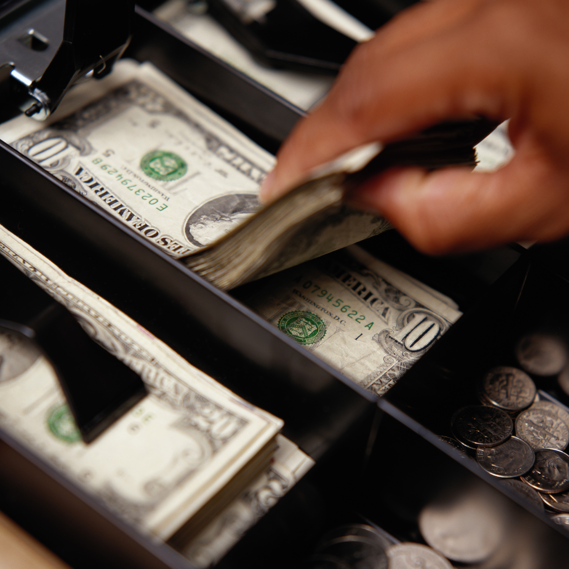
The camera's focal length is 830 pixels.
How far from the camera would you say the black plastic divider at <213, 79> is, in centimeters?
Around 32.2 centimeters
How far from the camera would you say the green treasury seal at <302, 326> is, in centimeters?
Around 28.7 centimeters
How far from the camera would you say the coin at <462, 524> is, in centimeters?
Around 24.8 centimeters
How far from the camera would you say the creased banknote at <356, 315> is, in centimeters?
Around 29.2 centimeters
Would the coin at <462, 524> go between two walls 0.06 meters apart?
Yes
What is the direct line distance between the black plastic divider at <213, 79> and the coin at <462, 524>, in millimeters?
Around 186 millimeters
